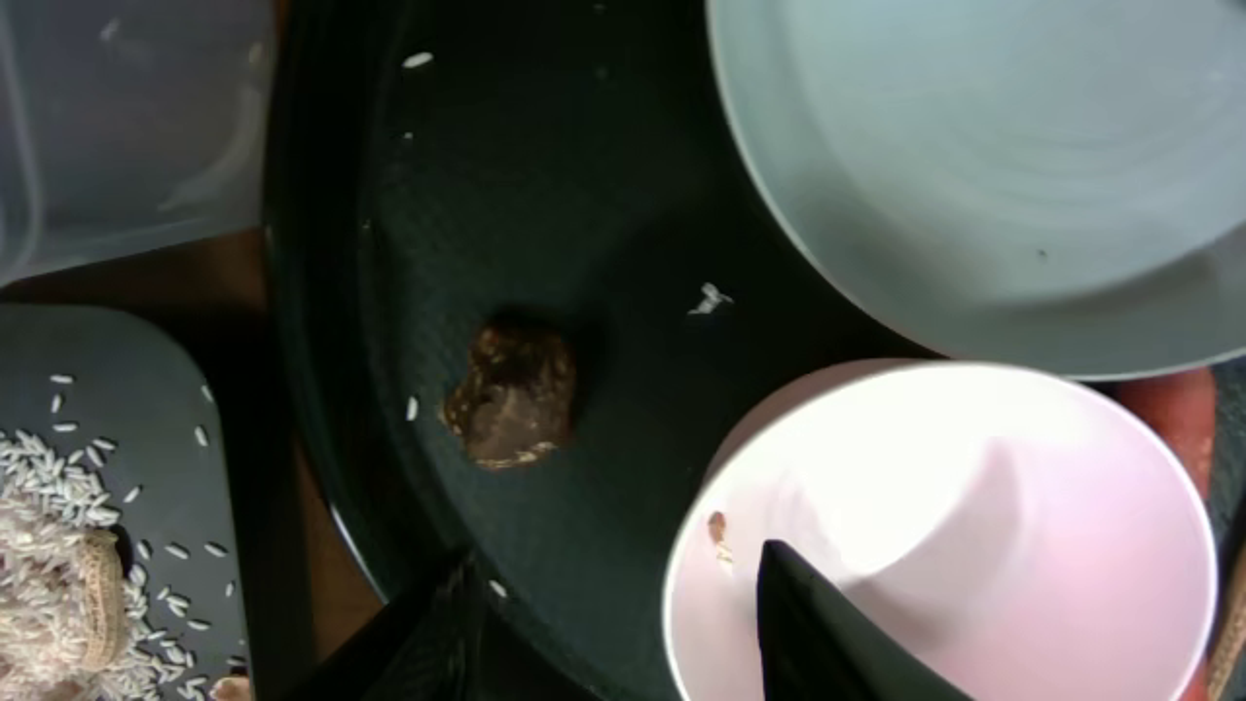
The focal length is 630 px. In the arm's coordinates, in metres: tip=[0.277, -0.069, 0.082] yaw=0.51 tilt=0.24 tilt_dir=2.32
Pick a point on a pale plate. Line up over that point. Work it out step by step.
Pale plate: at (993, 176)
Where the gripper would land: (639, 401)
Error right in the picture ≈ 0.091 m
Error up in the picture ≈ 0.062 m
Picture right, in the arm's axes = (cos(yaw), sin(yaw)) = (cos(0.51), sin(0.51)) = (0.873, 0.488)
Picture up, in the arm's axes = (-sin(yaw), cos(yaw)) = (-0.488, 0.873)
Move = error right × picture right + error up × picture up = 0.091 × (0.873, 0.488) + 0.062 × (-0.488, 0.873) = (0.049, 0.099) m
New position = tip + move = (0.277, -0.069) + (0.049, 0.099) = (0.326, 0.030) m
Length of the move = √(0.049² + 0.099²) = 0.110 m
Lined up to begin with (within 0.02 m)? 0.110 ≥ 0.02, so no
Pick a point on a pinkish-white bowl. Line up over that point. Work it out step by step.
Pinkish-white bowl: at (974, 544)
Where the gripper would land: (639, 401)
Error right in the picture ≈ 0.095 m
Error up in the picture ≈ -0.037 m
Picture right, in the arm's axes = (cos(yaw), sin(yaw)) = (cos(0.51), sin(0.51)) = (0.873, 0.488)
Picture up, in the arm's axes = (-sin(yaw), cos(yaw)) = (-0.488, 0.873)
Move = error right × picture right + error up × picture up = 0.095 × (0.873, 0.488) + (-0.037) × (-0.488, 0.873) = (0.101, 0.014) m
New position = tip + move = (0.277, -0.069) + (0.101, 0.014) = (0.378, -0.055) m
Length of the move = √(0.101² + 0.014²) = 0.102 m
Lined up to begin with (within 0.02 m)? 0.102 ≥ 0.02, so no
